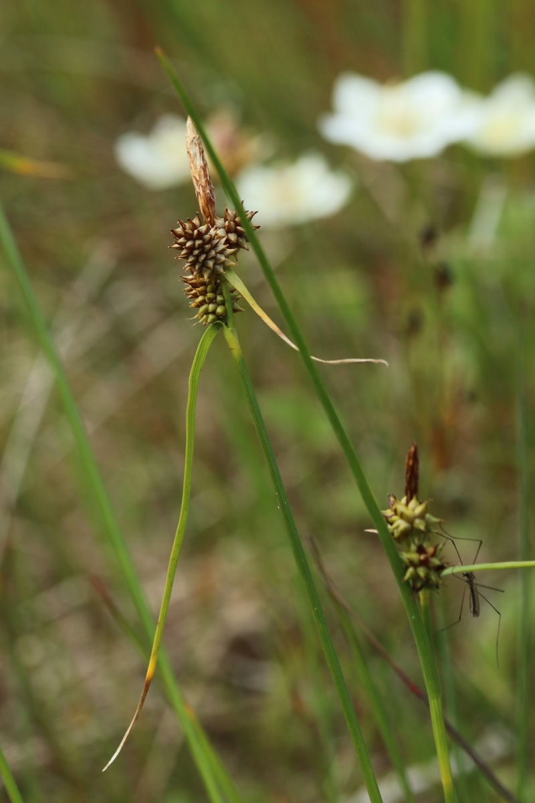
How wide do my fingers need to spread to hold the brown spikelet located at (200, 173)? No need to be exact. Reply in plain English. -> Maybe 2 mm.
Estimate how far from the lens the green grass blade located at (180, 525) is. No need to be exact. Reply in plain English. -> Looks like 133 mm.
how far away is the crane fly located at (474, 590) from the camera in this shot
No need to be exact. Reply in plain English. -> Looks like 151 mm.
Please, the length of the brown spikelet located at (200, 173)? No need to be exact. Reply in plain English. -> About 13 mm.
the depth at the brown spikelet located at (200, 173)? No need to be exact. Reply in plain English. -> Looks like 131 mm.
